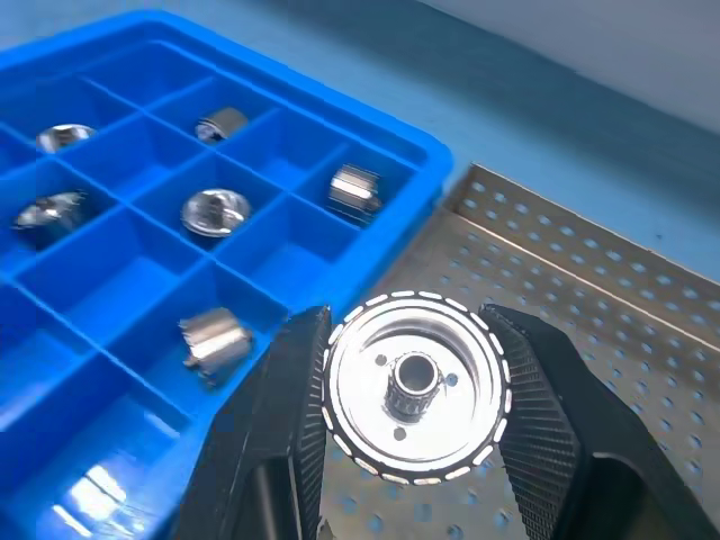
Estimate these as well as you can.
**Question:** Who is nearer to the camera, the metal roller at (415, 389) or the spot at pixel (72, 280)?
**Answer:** metal roller at (415, 389)

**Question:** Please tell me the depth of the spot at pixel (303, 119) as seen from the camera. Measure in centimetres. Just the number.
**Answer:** 27.9

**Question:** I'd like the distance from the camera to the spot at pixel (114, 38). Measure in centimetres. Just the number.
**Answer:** 27.7

